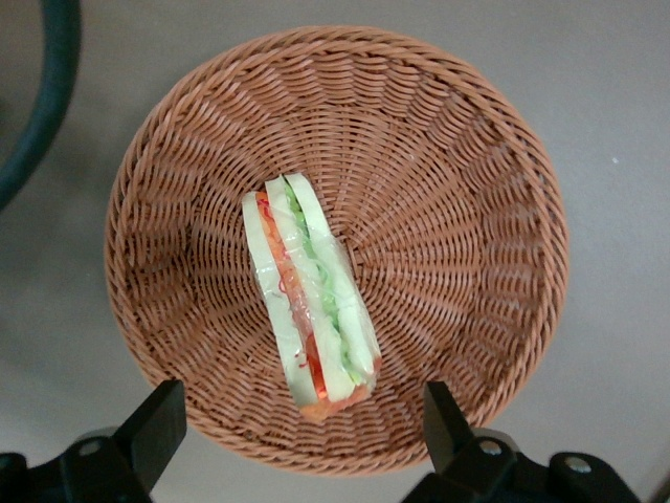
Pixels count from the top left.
The basket near <451, 210> closer than the sandwich near <308, 300>? Return JSON. -> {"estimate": false}
How far from the camera would you say point <476, 290> is? Give it in cm. Return JSON. -> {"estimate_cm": 29.7}
how far away is point <297, 19> from the camera in this shot
Give it in cm. Return JSON. -> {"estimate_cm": 27.6}
Please compare point <248, 68> and point <625, 170> and say which is nearer to the camera. Return JSON. -> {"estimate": "point <248, 68>"}
the camera and point <96, 66> less than 70 cm apart? Return JSON. -> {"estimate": true}
How far off is the basket near <451, 210> from the sandwich near <308, 300>? Give it in cm. Return JSON. -> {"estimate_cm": 12.8}
How far apart are point <218, 358> and point <476, 290> in real space, point to point? Give it in cm. Return JSON. -> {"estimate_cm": 20.1}
